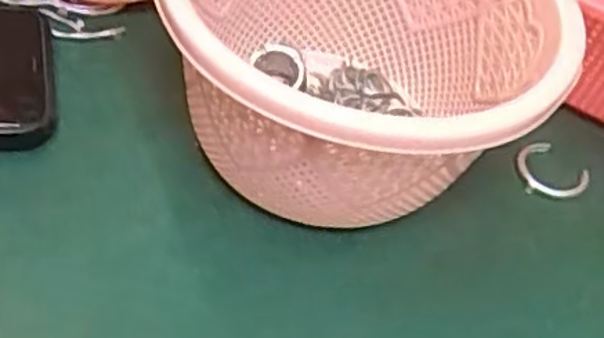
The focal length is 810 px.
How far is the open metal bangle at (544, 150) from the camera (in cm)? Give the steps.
Edge pixels: (516, 171), (589, 172)
True size: about 3.3 cm
Size in pixels = sqrt((589 - 516)^2 + (172 - 171)^2) = 73 px
Distance from the camera = focal length * true size / size in pixels = 810 * 3.3 / 73 = 36.6 cm
